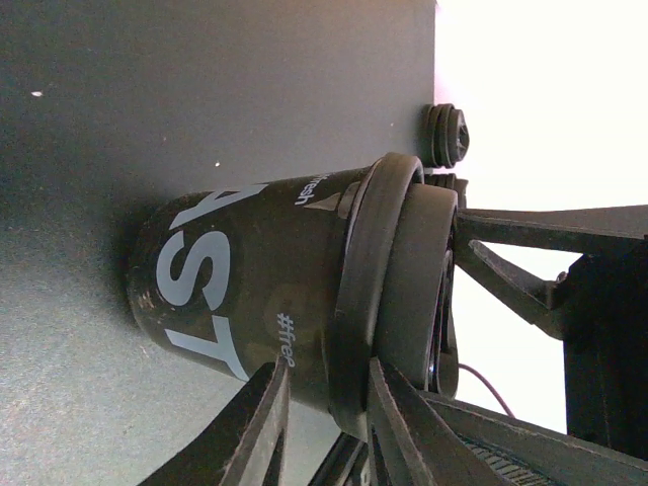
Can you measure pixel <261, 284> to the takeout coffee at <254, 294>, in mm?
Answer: 4 mm
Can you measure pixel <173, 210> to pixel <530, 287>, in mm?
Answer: 143 mm
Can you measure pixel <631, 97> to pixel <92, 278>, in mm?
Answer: 685 mm
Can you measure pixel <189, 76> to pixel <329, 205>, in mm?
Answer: 103 mm
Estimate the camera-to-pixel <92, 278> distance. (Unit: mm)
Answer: 135 mm
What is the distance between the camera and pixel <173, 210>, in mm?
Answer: 145 mm
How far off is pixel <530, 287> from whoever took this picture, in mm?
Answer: 161 mm
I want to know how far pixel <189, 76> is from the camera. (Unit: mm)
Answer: 167 mm
